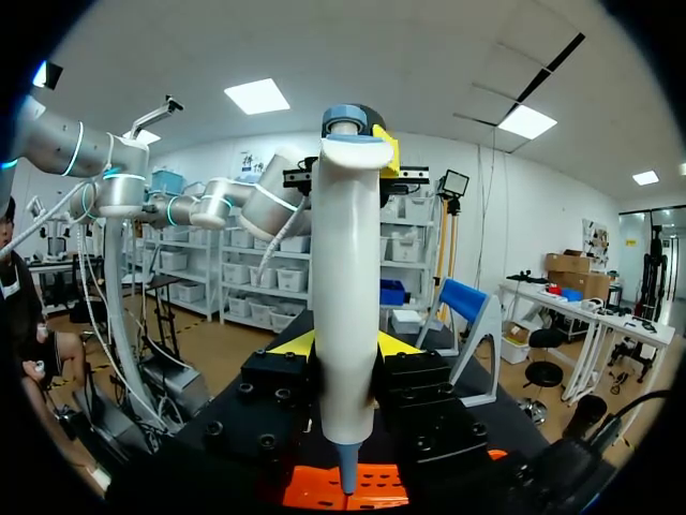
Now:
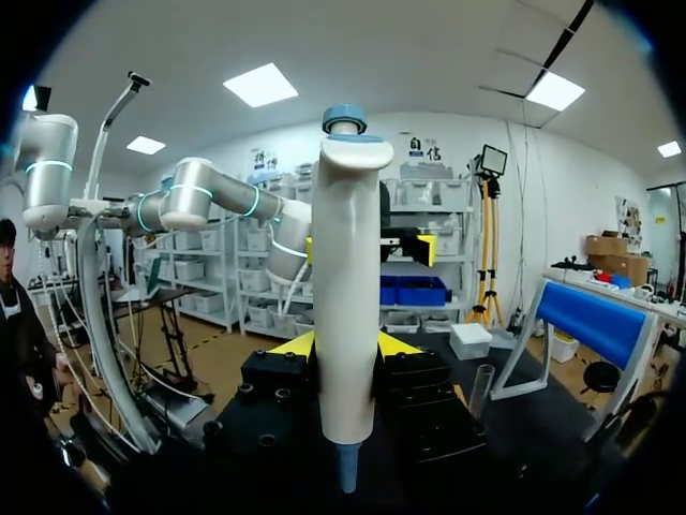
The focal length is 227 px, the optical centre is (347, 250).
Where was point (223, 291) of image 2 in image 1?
[206, 282]
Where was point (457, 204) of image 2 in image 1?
[419, 218]
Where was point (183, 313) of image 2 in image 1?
[165, 301]
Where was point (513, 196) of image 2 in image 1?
[476, 214]
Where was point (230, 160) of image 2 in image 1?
[220, 160]
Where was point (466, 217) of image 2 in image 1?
[428, 230]
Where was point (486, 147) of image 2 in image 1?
[448, 171]
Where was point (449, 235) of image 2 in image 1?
[410, 245]
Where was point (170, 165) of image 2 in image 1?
[161, 158]
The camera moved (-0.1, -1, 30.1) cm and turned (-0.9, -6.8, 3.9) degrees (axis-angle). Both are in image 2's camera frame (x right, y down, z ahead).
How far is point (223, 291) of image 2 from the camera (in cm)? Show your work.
Match in image 1: (206, 282)
Lens distortion: too large to triangulate
Depth by eye ≈ 227.8 cm
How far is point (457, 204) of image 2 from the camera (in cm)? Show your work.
Match in image 1: (419, 218)
Lens distortion: too large to triangulate
Depth by eye ≈ 175.3 cm
